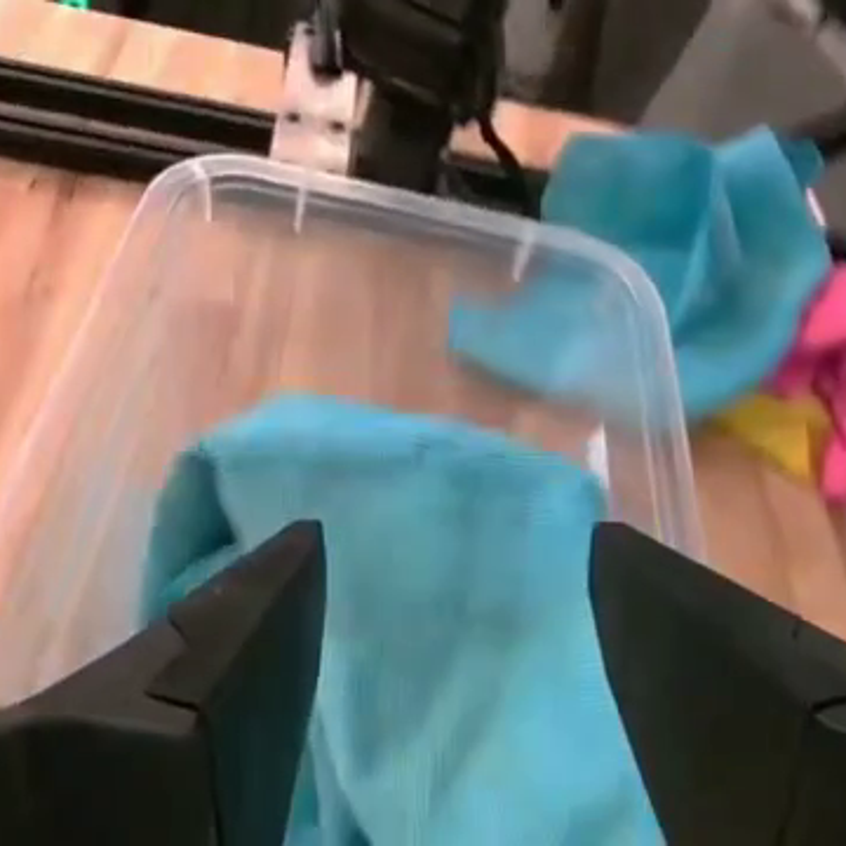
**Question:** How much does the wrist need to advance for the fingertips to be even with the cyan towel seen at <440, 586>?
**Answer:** 10.3 cm

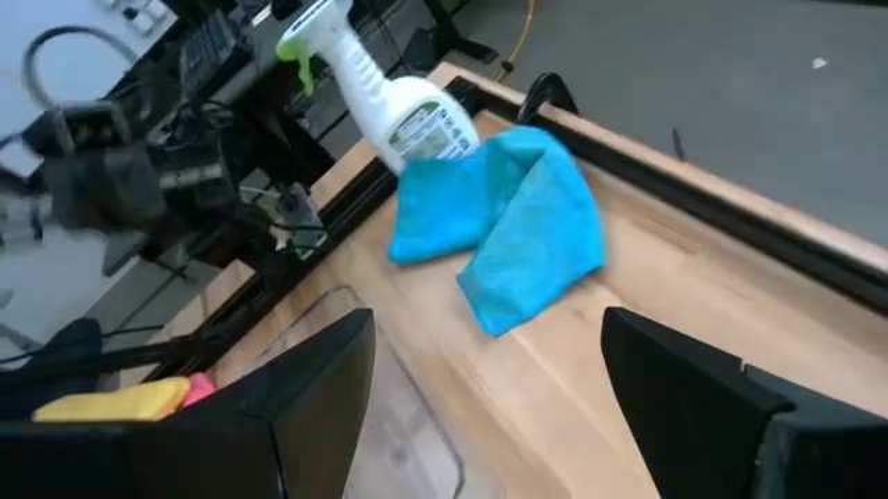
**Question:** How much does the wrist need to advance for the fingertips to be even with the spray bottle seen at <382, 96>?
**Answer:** 41.3 cm

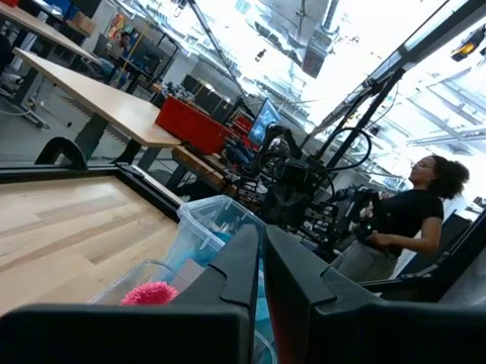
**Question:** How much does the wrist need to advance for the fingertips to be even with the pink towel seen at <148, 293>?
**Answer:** 9.5 cm

